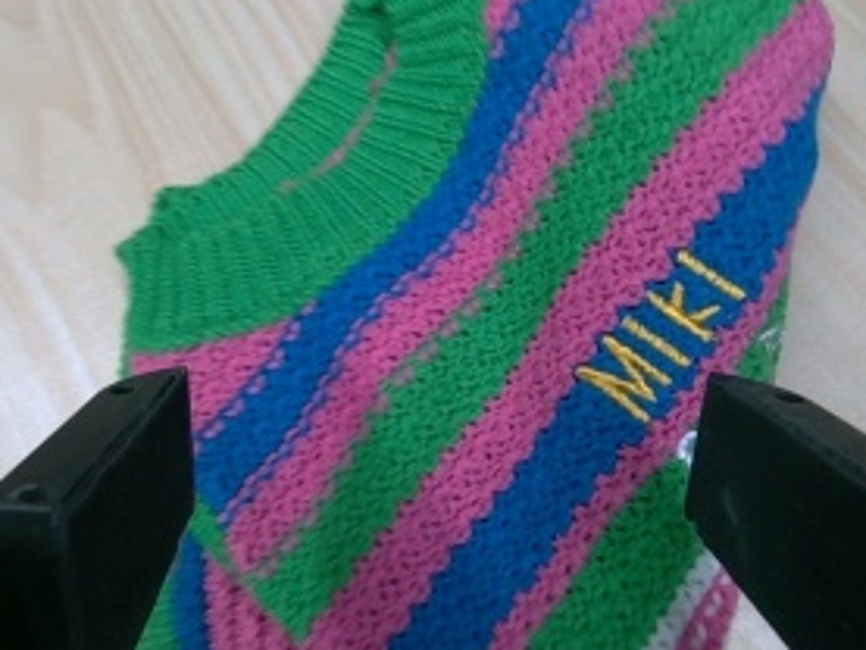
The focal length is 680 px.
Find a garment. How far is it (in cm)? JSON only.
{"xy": [451, 295], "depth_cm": 13.8}
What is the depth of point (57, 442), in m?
0.075
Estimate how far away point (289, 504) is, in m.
0.133
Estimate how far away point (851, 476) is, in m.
0.067
